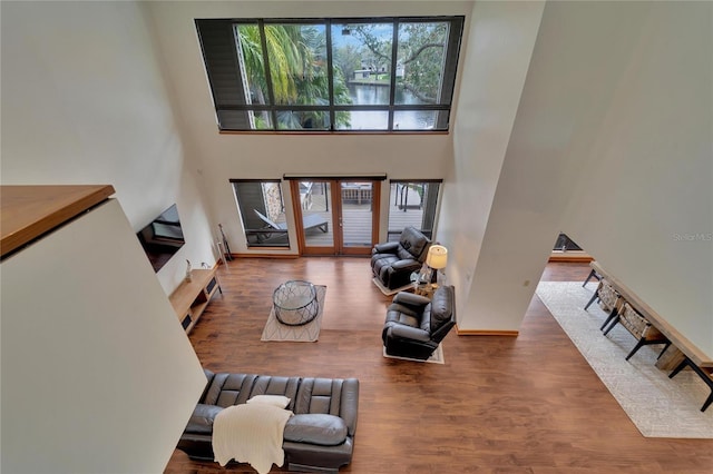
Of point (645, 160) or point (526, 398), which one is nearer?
point (645, 160)

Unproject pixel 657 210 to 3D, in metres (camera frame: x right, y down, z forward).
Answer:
(2.37, -0.21, 2.29)

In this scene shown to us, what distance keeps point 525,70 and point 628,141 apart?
1108 mm

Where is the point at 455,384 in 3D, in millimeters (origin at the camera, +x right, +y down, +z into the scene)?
(1278, 1914, 3764)

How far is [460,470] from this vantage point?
297cm

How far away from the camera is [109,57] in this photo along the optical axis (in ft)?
11.3

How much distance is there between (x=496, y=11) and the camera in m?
3.35

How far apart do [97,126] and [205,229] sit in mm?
2639

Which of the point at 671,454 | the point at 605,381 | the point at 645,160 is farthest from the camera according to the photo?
the point at 605,381

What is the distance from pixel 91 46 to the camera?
3205 millimetres

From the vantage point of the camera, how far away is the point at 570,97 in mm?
2670

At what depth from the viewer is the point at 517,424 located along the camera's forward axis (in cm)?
334

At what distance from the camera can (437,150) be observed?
17.4 feet

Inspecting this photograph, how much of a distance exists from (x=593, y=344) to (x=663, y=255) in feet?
9.06

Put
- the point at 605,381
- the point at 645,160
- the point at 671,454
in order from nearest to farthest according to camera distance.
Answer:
the point at 645,160, the point at 671,454, the point at 605,381

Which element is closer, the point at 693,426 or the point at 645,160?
the point at 645,160

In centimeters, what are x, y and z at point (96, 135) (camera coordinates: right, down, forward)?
(-292, -114, 326)

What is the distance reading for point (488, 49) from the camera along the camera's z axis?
358 cm

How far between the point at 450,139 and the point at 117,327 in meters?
5.34

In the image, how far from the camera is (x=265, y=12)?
4305 millimetres

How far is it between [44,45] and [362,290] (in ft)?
16.1

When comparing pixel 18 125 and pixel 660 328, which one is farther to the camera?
pixel 660 328

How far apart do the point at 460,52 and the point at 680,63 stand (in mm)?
2950
